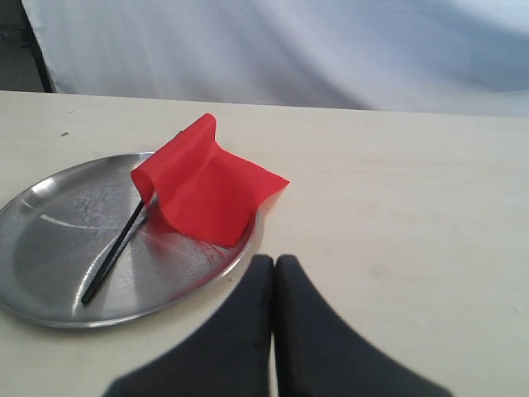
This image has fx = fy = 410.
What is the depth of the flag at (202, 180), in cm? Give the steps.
Real size ≈ 12.4 cm
Opposite edges: (163, 146), (249, 221)
Size in the image = √((249 - 163)² + (221 - 146)²) = 114 px
Distance = focal length · real size / size in the image = 410 · 12.4 / 114 = 44.6 cm
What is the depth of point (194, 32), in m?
1.055
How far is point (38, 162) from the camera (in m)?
0.529
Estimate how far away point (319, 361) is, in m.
0.064
